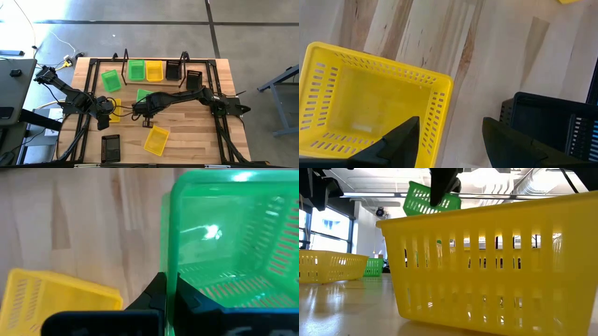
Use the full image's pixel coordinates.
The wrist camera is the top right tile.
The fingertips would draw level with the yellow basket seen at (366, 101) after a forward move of 4.7 inches.
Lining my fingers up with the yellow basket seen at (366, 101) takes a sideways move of 4.3 inches to the left.
